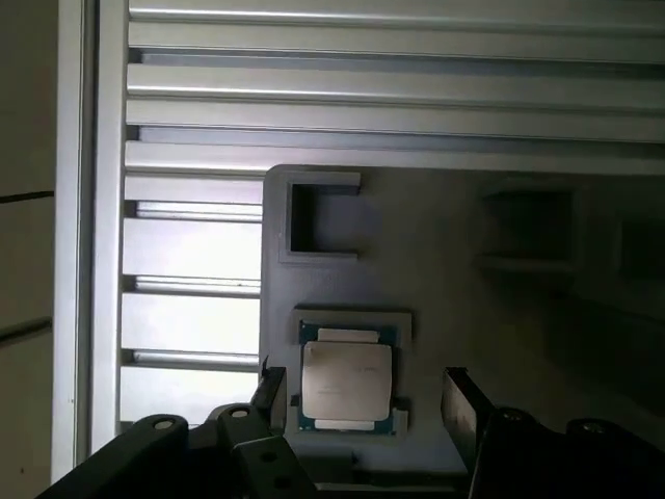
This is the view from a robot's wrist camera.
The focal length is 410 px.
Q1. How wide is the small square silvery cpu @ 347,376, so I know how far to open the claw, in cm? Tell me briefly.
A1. To fit around the small square silvery cpu @ 347,376, the fingers should spread 4.2 cm.

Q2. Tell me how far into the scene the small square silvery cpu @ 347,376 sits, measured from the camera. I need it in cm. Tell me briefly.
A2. The distance from the camera to the small square silvery cpu @ 347,376 is 19.4 cm.

